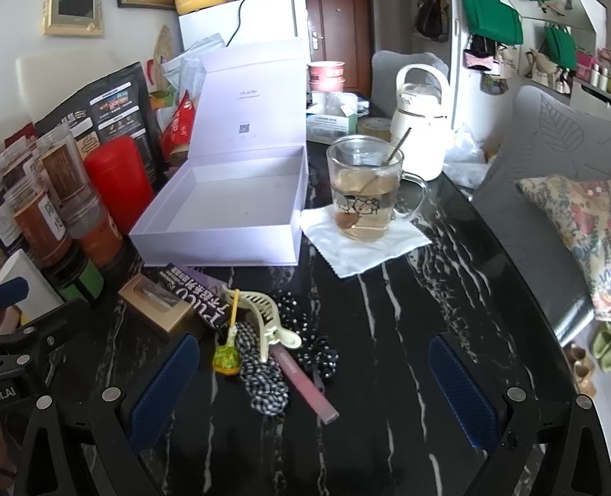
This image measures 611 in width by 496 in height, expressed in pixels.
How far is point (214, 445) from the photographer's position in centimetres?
18.3

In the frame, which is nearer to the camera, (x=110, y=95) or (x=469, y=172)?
(x=110, y=95)

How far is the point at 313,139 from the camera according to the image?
1.990 feet

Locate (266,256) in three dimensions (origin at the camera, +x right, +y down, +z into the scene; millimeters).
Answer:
(-46, 10, 325)

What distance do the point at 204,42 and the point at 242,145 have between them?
1.265 feet

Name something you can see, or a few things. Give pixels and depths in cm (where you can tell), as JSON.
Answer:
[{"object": "small gold carton", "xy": [156, 305], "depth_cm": 24.6}, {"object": "pink stick", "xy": [306, 386], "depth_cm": 21.0}, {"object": "spoon", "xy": [399, 145]}, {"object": "lollipop", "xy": [226, 349], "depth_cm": 22.8}, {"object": "open white box", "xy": [229, 210], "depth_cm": 42.5}, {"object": "black marble table", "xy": [388, 327], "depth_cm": 25.7}]

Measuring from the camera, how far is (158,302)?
24.8cm

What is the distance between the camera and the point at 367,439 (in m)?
0.181

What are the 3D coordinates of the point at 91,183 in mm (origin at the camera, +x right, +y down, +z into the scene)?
(-325, -98, 325)

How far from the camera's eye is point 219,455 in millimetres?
177

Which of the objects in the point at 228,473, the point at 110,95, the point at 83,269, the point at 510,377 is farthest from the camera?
the point at 110,95

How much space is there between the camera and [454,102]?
5.394 feet

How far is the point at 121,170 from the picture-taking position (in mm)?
353

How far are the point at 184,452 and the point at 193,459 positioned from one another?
0.011 metres

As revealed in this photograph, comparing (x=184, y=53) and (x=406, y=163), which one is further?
(x=184, y=53)

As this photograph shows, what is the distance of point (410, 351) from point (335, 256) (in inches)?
5.61

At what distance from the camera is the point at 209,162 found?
480 mm

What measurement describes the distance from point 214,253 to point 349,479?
10.98 inches
